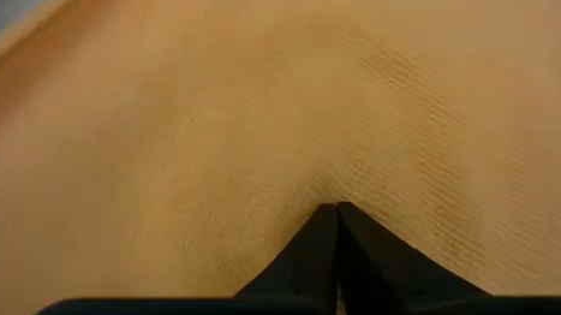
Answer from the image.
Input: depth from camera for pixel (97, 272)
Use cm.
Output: 10.2 cm
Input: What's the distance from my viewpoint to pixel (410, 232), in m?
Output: 0.109 m
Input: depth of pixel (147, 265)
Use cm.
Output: 10.5 cm
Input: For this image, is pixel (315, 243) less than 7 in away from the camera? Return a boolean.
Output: true
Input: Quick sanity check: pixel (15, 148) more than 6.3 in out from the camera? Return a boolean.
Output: false
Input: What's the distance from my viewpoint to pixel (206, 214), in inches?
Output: 4.3 in
